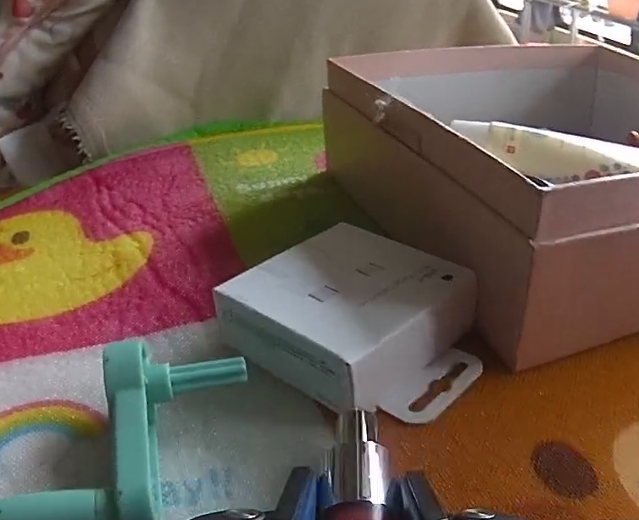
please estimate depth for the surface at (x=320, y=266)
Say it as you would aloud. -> Twenty-three centimetres
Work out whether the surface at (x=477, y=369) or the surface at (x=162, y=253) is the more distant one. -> The surface at (x=162, y=253)
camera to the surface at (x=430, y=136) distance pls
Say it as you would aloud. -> Twenty-four centimetres
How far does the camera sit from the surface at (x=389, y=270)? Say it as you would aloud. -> Twenty-two centimetres
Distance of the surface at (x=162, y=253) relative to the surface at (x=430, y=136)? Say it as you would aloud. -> Fourteen centimetres
